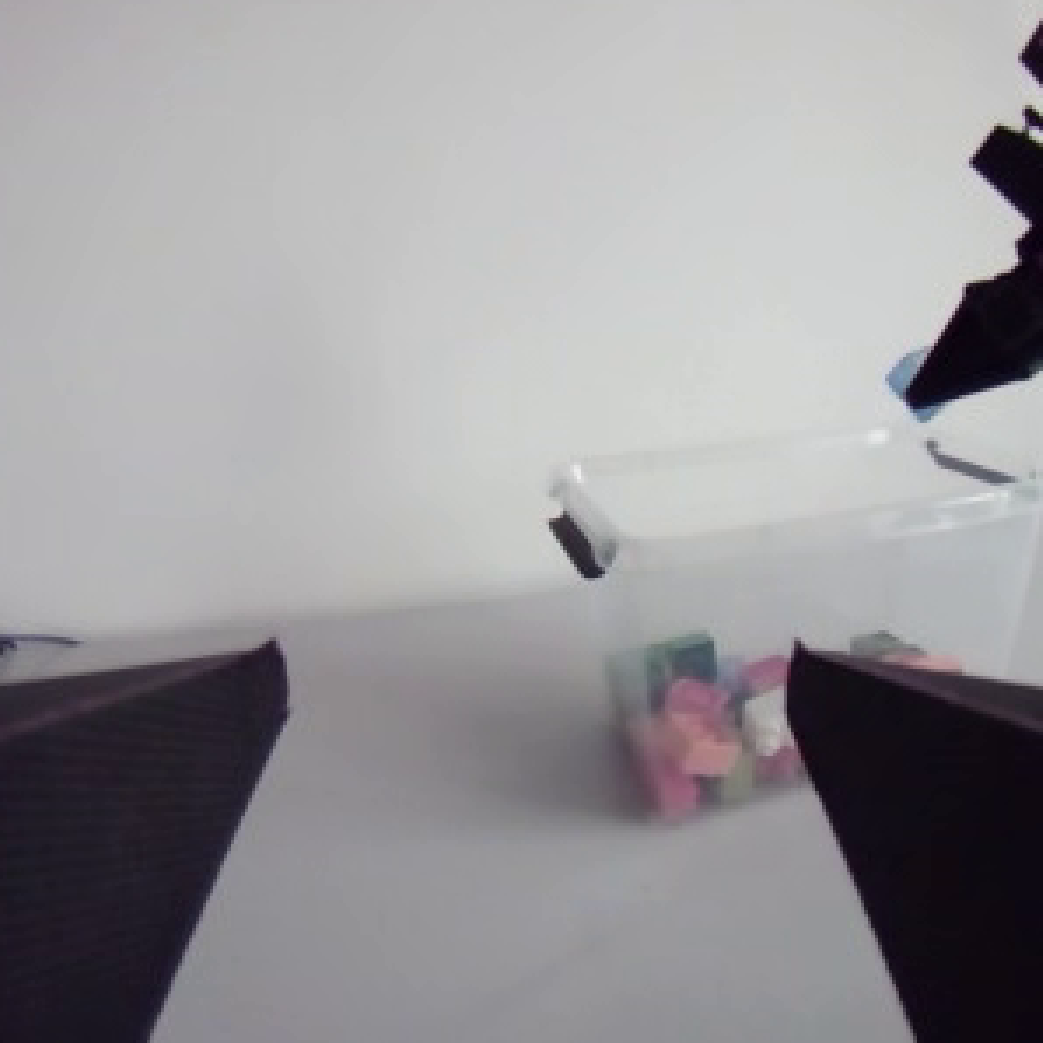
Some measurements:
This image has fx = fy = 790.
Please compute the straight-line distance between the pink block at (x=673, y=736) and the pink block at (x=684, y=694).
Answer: approximately 2.7 centimetres
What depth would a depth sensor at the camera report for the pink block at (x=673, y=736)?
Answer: approximately 39.2 centimetres
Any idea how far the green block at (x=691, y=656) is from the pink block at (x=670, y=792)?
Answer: approximately 8.9 centimetres
